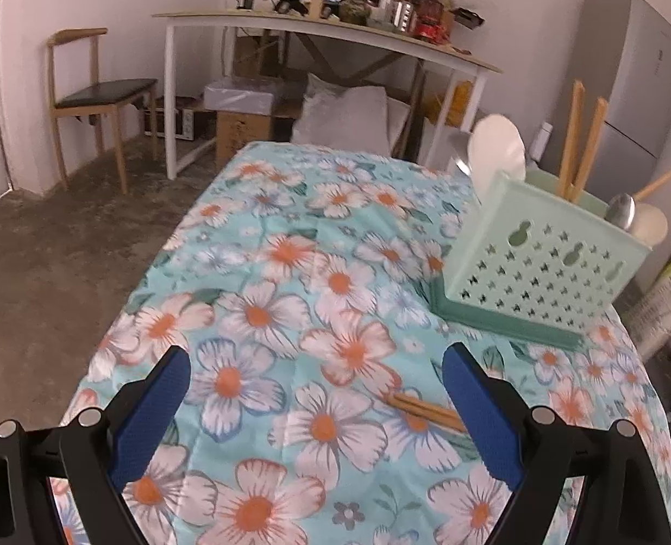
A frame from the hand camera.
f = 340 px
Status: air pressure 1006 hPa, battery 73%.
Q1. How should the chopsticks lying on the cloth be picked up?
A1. Grip them together around the middle, with the fingers closing across their length.

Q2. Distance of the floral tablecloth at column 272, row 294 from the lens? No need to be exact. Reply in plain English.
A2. Estimated at 245 mm.

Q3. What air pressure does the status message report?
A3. 1006 hPa

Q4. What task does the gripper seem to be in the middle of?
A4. Probably putting utensils in a holder

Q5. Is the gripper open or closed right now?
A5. Open

